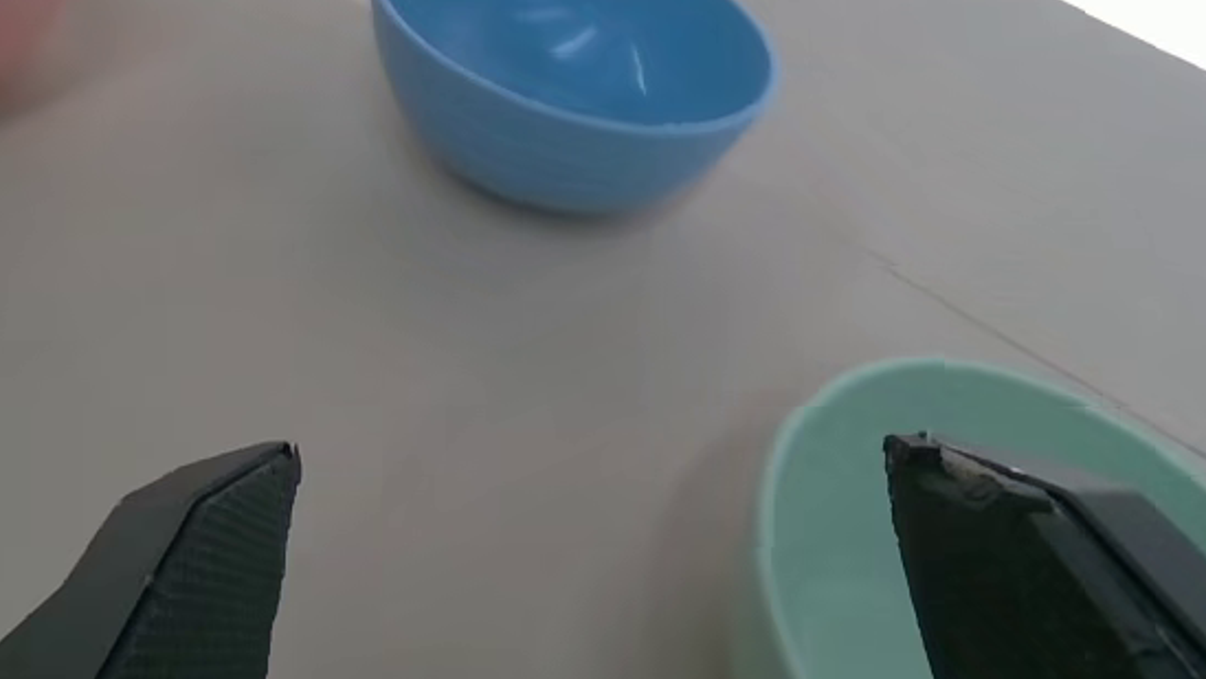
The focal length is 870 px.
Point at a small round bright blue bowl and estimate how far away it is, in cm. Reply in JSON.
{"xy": [574, 69], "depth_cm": 31.9}
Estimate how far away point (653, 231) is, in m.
0.307
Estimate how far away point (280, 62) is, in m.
0.316
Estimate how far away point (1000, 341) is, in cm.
32.3
